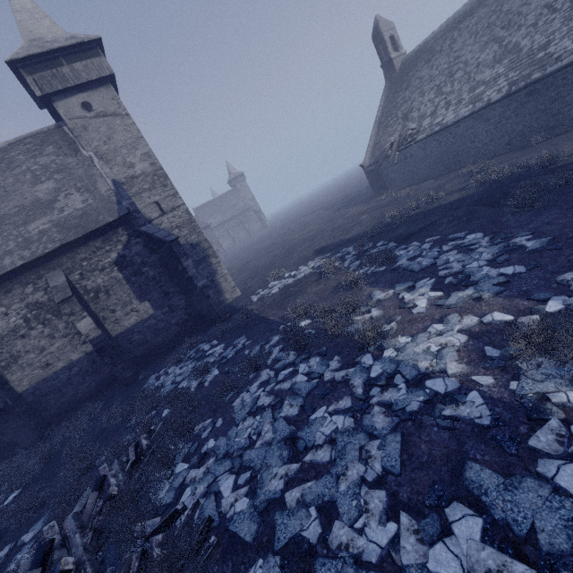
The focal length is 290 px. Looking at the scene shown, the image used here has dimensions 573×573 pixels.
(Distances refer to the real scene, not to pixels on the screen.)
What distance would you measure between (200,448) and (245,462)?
1772mm

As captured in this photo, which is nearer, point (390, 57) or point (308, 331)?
point (308, 331)

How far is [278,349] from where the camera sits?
8.63 meters

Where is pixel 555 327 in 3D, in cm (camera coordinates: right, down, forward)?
(400, 61, 426)

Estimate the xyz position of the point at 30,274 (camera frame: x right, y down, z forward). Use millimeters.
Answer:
(-11299, -534, 12664)

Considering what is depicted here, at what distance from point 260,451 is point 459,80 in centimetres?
2362

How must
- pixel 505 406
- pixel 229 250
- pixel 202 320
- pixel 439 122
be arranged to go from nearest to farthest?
pixel 505 406 → pixel 202 320 → pixel 439 122 → pixel 229 250

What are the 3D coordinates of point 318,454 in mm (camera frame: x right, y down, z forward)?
(510, 2694, 4598)

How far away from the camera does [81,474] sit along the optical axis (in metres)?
7.88

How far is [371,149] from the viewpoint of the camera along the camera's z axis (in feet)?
83.2

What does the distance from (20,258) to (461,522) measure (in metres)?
16.6

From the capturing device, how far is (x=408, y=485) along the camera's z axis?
3609 mm

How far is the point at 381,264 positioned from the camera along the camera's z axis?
33.8 feet

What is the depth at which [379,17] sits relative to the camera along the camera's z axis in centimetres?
2414

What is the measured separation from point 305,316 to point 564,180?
29.4 feet

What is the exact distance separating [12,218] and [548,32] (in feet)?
88.5

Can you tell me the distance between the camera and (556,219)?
291 inches

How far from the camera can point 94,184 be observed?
1439 centimetres

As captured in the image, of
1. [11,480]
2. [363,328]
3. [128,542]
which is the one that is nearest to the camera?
[128,542]

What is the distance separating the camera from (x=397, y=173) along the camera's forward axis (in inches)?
923

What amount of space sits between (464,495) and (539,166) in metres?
13.1

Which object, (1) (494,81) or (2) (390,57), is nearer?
(1) (494,81)

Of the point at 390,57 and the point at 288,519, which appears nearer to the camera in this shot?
the point at 288,519
